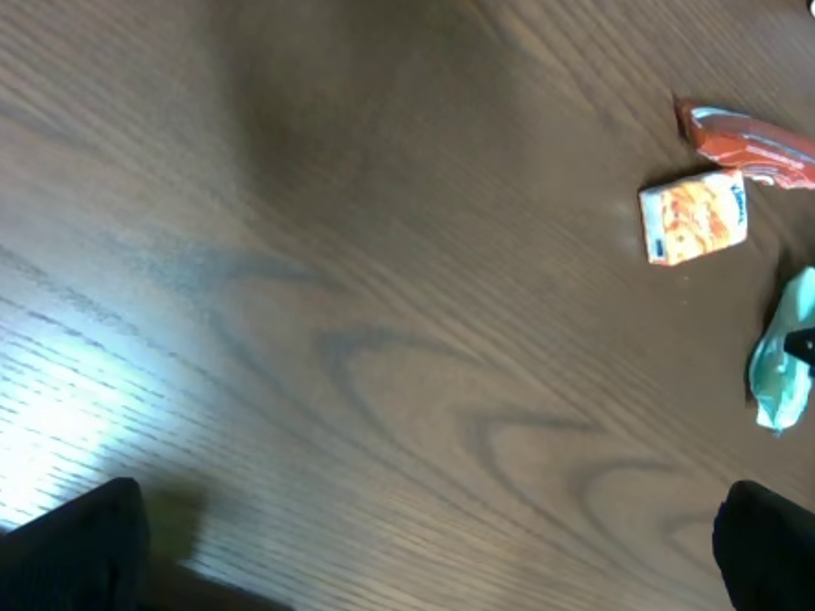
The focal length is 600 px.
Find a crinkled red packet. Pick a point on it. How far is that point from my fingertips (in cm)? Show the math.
Where the fingertips would meet: pixel (423, 513), depth ~ 9.5 cm
Crinkled red packet: pixel (749, 145), depth ~ 42.8 cm
Forward = object depth - fingertip depth = 42.8 - 9.5 = 33.3 cm
Right of the fingertips ~ 23.3 cm
Down from the fingertips ~ -14.7 cm
Distance = sqrt(forward**2 + right**2 + down**2) = sqrt(33.3**2 + 23.3**2 + (-14.7)**2) = 43.2 cm
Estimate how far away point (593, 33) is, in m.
0.394
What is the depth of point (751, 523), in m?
0.086
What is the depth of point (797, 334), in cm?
42.6
